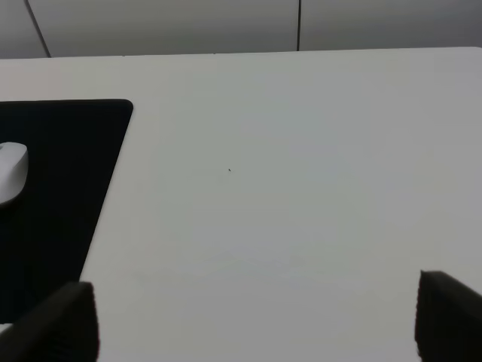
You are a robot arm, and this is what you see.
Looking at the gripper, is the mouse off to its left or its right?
Left
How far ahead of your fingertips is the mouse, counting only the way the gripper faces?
~33.0 centimetres
